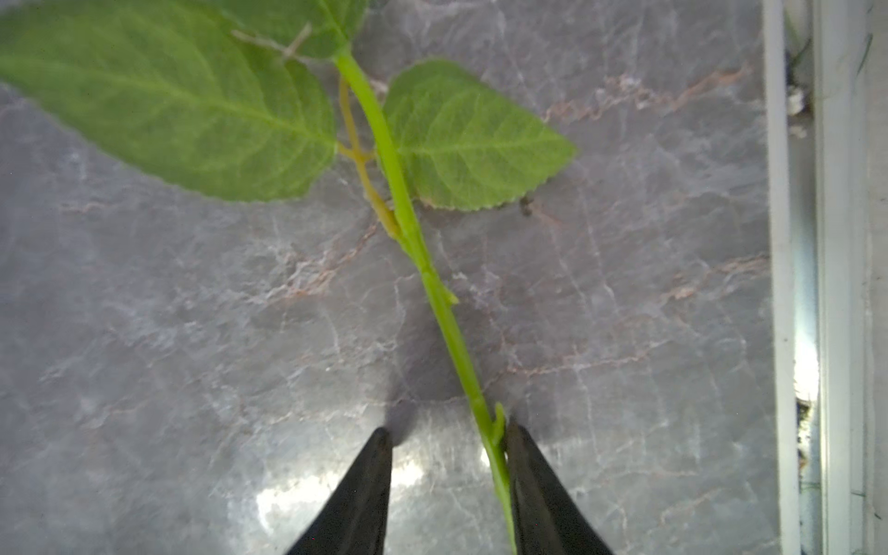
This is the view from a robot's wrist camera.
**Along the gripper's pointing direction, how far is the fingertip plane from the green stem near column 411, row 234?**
Counting only the direction the gripper points, the green stem near column 411, row 234 is ahead of the jaw tips by 18 millimetres.

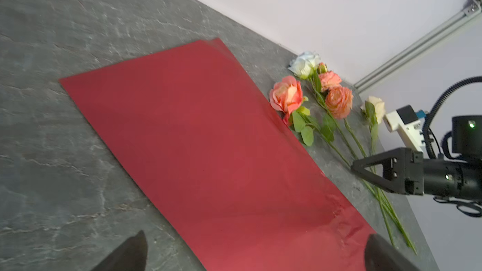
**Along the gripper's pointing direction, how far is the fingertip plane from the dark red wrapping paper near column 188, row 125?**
Counting only the direction the gripper points, the dark red wrapping paper near column 188, row 125 is ahead of the jaw tips by 213 millimetres.

